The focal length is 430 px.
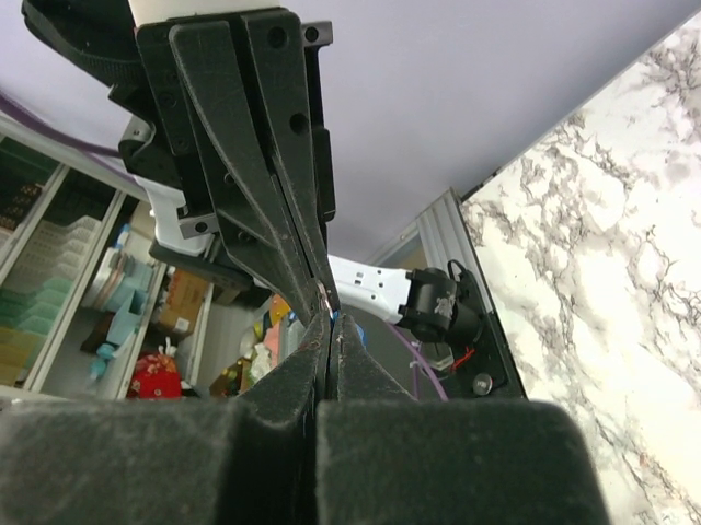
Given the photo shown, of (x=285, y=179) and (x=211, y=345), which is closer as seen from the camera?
(x=285, y=179)

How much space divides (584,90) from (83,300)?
230.0 cm

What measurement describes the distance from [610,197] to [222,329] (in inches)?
95.12

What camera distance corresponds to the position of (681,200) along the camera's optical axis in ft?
1.573

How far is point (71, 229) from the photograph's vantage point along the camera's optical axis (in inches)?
91.36

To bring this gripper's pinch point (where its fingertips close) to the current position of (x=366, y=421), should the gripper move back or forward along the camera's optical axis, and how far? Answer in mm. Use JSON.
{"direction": "back", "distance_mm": 116}

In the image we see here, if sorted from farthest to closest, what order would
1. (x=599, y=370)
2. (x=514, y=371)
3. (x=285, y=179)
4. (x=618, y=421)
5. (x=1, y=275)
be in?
(x=1, y=275)
(x=514, y=371)
(x=599, y=370)
(x=618, y=421)
(x=285, y=179)

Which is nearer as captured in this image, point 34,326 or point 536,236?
point 536,236

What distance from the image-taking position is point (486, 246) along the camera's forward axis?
0.686m

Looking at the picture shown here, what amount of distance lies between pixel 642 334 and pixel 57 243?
8.397 ft

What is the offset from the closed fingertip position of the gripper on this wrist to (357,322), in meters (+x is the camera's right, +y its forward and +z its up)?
(0.015, 0.727, -0.097)

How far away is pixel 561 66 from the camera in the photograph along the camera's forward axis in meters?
0.640

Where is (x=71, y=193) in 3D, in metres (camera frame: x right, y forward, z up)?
(-1.614, 2.438, 0.412)

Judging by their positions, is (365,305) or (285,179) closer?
(285,179)

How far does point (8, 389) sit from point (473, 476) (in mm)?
2124

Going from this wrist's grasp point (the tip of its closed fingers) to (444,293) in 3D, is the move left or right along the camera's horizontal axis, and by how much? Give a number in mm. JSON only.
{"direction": "right", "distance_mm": 123}

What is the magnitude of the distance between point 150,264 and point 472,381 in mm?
2180

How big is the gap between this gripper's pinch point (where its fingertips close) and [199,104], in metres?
0.094

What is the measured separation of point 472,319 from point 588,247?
0.178m

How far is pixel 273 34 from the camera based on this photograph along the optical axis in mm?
163

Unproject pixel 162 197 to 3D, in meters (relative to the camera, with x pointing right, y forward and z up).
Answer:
(-0.167, 0.375, 0.059)

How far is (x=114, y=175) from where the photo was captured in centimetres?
68.7

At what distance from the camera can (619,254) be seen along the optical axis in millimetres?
512

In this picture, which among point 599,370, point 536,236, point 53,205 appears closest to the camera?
point 599,370

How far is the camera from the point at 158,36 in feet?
0.520

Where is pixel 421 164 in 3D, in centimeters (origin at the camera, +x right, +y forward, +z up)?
(12.1, 76.7, 17.9)

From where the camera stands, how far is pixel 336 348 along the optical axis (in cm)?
10.8
